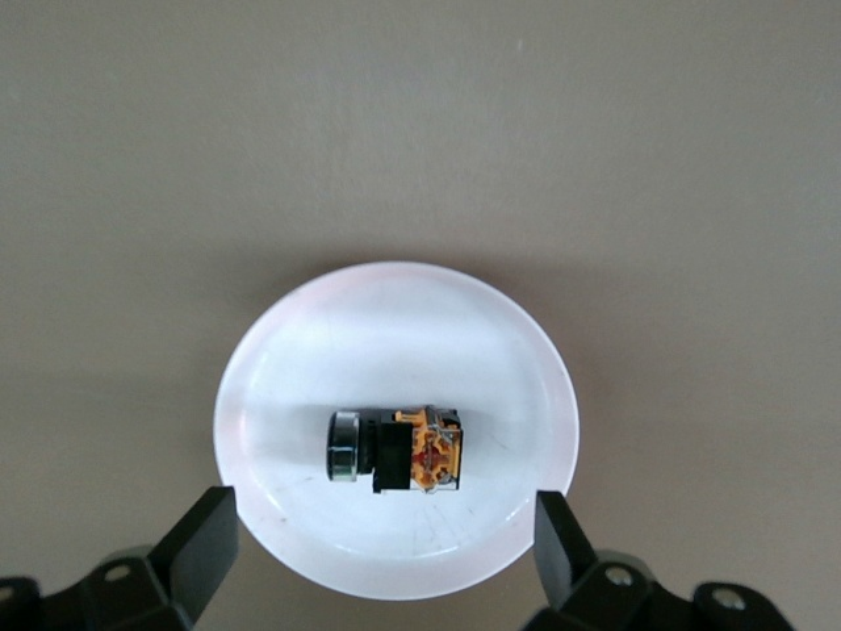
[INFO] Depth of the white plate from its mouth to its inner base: 0.015 m
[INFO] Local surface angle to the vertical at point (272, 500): 63 deg
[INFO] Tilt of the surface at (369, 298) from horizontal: 15 deg
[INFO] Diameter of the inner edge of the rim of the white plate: 0.175 m
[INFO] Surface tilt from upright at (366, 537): 79 deg
